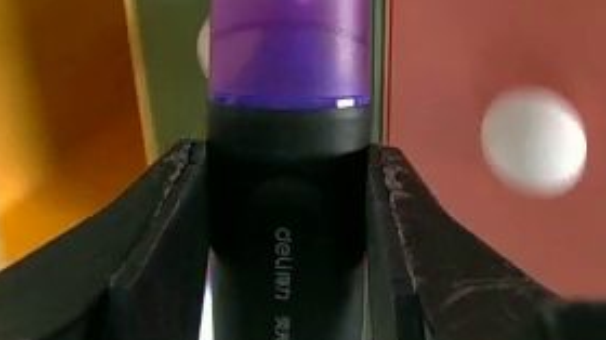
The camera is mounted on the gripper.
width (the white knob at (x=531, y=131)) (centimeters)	2.2
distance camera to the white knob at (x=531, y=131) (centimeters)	17.0
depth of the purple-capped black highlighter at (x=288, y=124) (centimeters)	13.3
